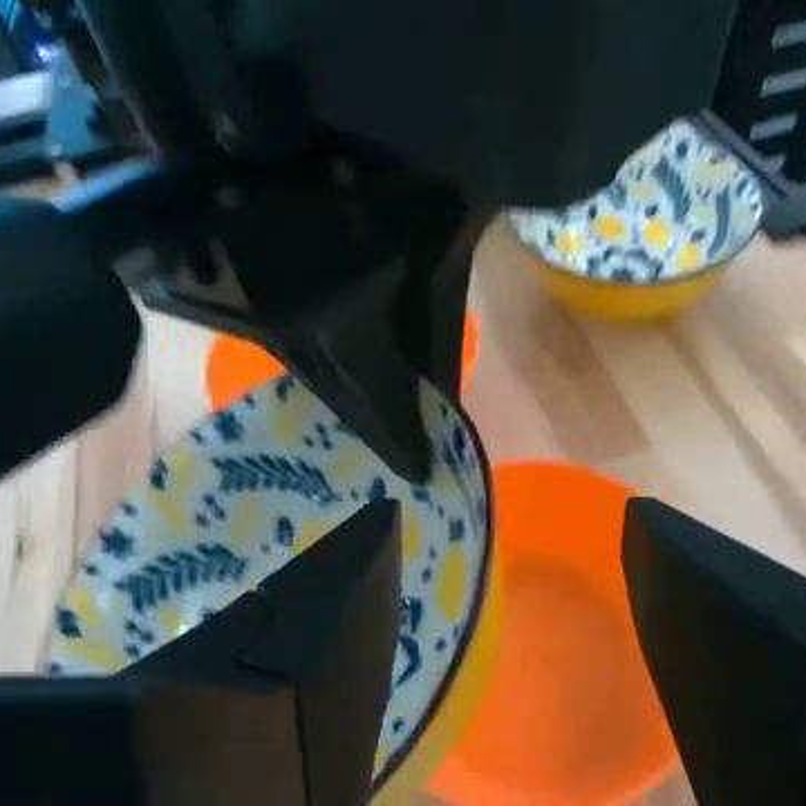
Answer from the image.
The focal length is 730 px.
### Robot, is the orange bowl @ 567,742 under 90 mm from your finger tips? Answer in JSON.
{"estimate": false}

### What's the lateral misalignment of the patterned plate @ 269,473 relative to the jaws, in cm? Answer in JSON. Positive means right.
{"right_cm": -6.3}

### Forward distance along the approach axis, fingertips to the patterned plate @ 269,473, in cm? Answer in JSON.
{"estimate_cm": 9.5}

